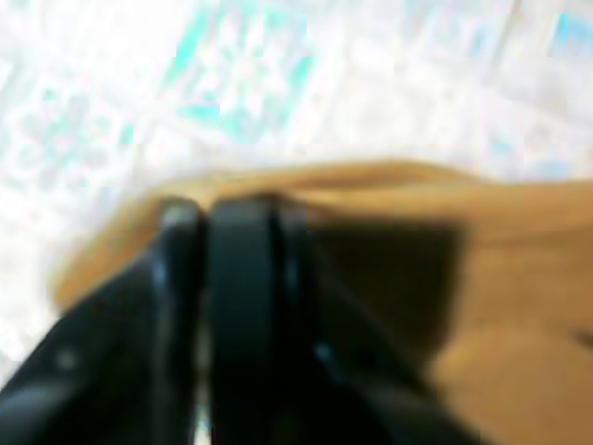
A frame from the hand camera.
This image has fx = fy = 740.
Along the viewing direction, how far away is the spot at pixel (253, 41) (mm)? The spot at pixel (253, 41) sits about 447 millimeters away.
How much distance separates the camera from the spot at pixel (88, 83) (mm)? That's 463 millimeters.
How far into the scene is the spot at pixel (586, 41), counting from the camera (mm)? About 414 millimeters.
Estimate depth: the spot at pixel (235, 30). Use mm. Roughly 449 millimeters.
